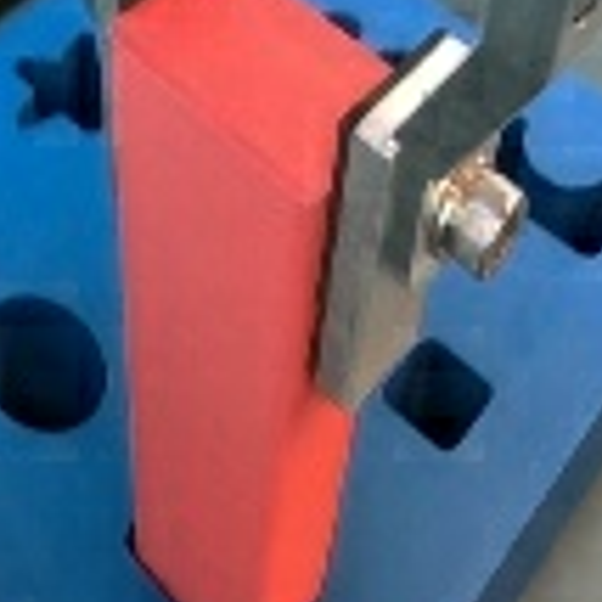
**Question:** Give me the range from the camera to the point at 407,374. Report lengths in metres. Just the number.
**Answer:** 0.257

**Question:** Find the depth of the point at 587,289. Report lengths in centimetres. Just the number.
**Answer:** 25.9

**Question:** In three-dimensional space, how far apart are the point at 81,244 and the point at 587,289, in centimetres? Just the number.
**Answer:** 14.6

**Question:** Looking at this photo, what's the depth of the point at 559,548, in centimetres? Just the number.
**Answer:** 27.0

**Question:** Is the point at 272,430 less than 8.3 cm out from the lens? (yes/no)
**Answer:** No.

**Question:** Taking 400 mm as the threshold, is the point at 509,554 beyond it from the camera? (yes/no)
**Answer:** No.

